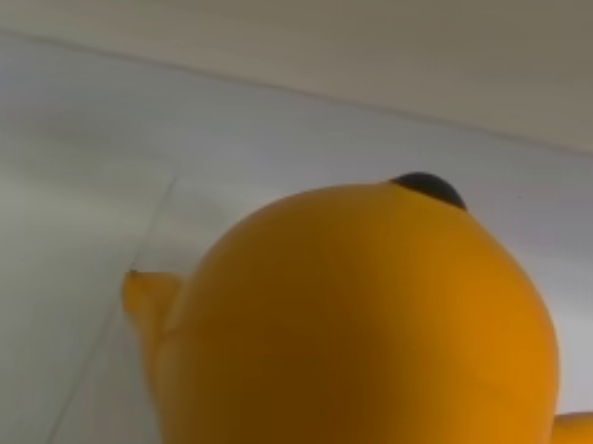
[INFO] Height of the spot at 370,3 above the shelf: 4.4 cm
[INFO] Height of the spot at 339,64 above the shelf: 1.8 cm
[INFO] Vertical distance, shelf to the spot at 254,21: 2.8 cm
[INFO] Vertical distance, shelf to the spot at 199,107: 0.0 cm
